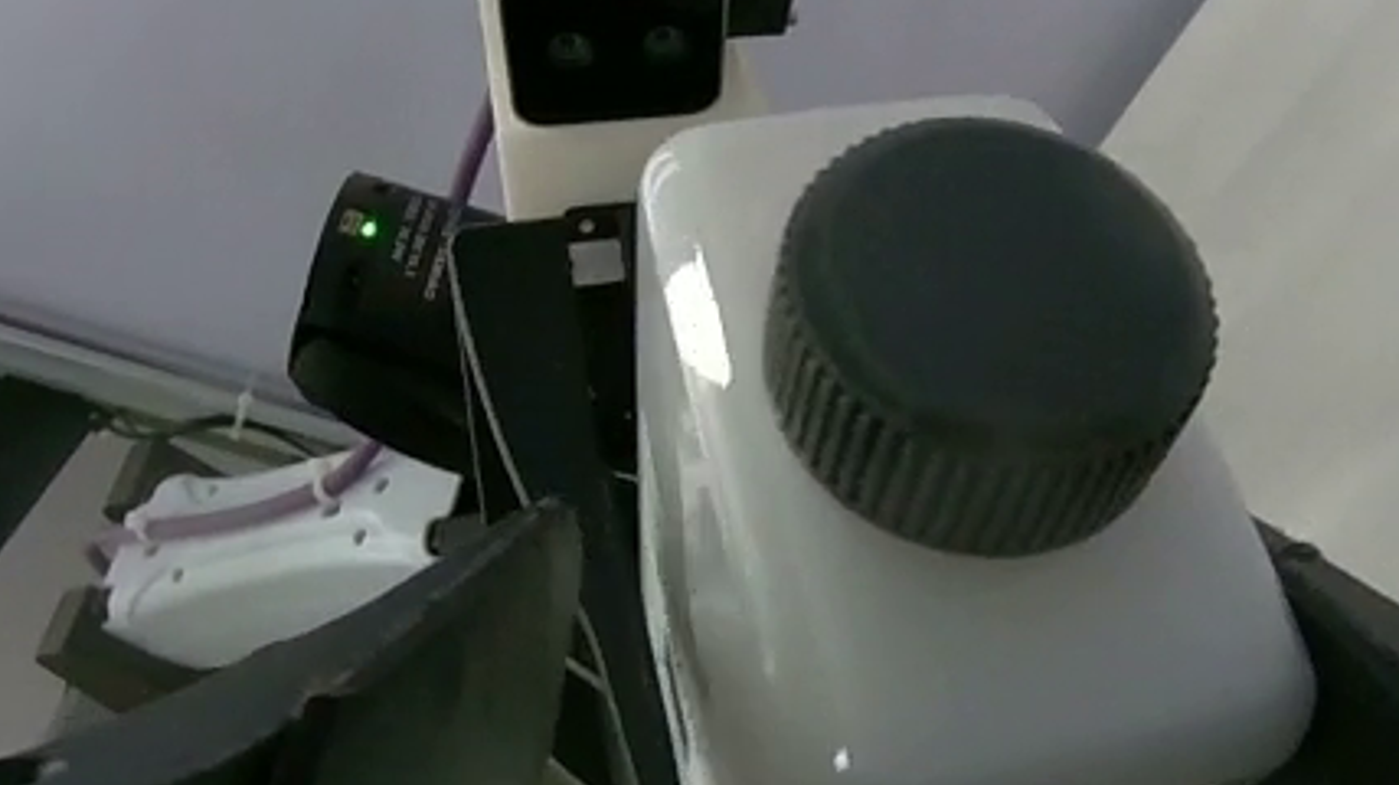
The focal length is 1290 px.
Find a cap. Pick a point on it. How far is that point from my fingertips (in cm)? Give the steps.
Where the fingertips would meet: pixel (877, 534), depth ≈ 14.9 cm
Cap: pixel (985, 331), depth ≈ 9.7 cm
Ahead = object depth - fingertip depth = 9.7 - 14.9 = -5.2 cm
Right of the fingertips ≈ 0.9 cm
Down from the fingertips ≈ -2.2 cm
Total distance = sqrt(ahead^2 + right^2 + down^2) = sqrt((-5.2)^2 + 0.9^2 + (-2.2)^2) = 5.7 cm
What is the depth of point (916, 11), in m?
0.685
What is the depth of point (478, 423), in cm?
24.5
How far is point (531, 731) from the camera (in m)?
0.132
